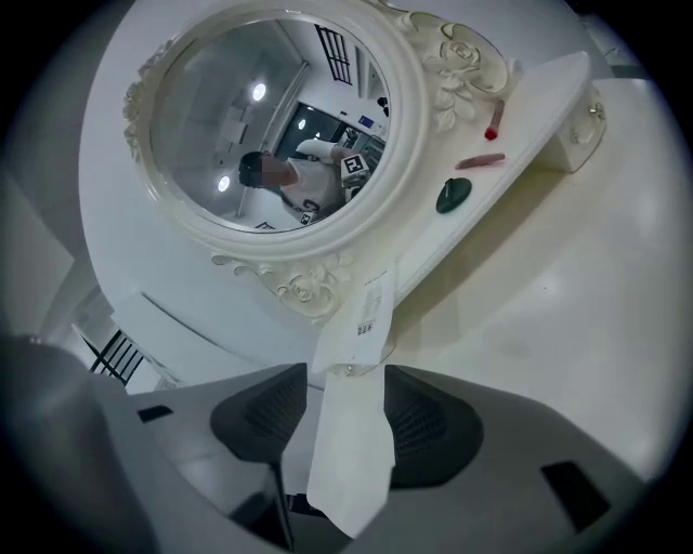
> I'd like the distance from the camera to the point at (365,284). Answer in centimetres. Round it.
31
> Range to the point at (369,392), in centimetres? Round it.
28
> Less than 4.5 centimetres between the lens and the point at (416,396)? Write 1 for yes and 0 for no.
0
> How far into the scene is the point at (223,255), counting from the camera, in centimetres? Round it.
31
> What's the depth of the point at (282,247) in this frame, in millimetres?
289
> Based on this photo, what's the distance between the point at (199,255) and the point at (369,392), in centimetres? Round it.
58
